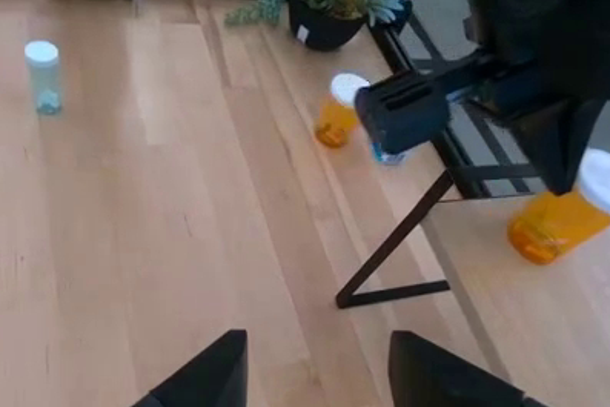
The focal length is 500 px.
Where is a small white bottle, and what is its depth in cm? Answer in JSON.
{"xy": [40, 49], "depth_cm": 42.2}
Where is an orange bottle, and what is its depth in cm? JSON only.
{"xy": [558, 220], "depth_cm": 30.5}
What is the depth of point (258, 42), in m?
0.610
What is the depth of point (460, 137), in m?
0.584
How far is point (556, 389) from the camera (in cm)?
27.7
